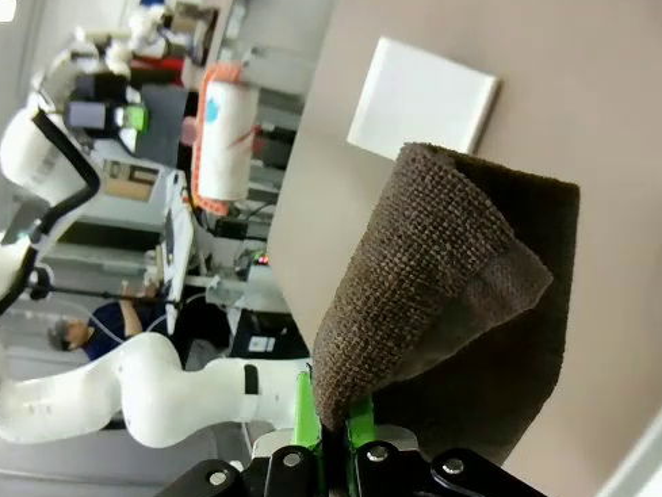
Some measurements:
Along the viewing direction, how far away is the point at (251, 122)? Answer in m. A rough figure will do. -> Its depth is about 0.42 m.
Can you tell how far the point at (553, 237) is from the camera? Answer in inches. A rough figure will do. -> Close to 6 in.
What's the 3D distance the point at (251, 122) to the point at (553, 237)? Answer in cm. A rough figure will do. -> Around 33 cm, point to point.
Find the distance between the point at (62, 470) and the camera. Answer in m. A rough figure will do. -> Estimated at 3.16 m.
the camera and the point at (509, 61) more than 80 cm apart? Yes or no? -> No.
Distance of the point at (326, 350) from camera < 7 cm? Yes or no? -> No.
